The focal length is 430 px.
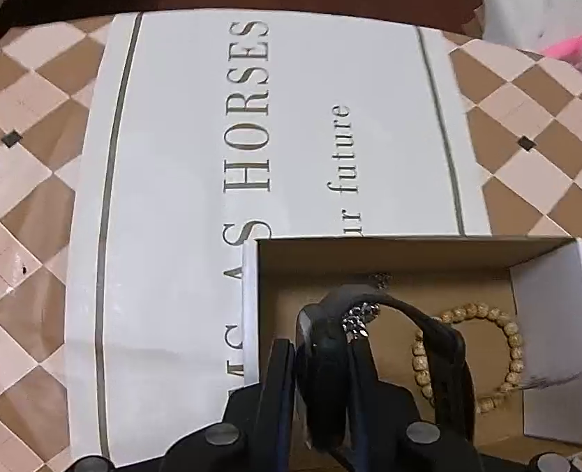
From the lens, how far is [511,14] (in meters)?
0.699

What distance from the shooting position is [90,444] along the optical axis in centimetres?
20.7

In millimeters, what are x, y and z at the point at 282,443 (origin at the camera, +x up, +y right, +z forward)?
(-43, -2, 81)

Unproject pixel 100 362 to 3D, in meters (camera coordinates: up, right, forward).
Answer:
(-0.072, -0.110, 0.222)

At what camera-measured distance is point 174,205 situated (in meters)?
0.254

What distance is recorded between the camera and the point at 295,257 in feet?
0.681

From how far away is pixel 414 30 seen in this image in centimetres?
32.0

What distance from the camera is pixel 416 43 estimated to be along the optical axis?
12.39 inches

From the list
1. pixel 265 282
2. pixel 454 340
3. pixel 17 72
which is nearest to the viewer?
pixel 454 340

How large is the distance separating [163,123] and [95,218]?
3.02 inches

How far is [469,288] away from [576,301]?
0.073 metres

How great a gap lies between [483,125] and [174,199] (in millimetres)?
231

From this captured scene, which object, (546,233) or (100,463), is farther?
(546,233)

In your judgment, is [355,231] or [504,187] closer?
[355,231]

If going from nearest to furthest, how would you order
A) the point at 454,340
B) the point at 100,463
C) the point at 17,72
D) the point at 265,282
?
the point at 100,463
the point at 454,340
the point at 265,282
the point at 17,72

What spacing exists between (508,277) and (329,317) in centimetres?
19.5

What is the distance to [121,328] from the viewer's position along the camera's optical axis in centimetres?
22.9

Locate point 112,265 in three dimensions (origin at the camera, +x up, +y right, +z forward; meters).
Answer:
(-0.017, -0.106, 0.239)

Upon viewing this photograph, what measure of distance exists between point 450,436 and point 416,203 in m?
0.212

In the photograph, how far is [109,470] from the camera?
0.067 meters

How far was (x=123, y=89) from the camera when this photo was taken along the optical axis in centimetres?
27.4

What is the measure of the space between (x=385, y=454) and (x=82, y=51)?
330 mm

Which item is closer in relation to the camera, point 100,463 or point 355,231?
point 100,463
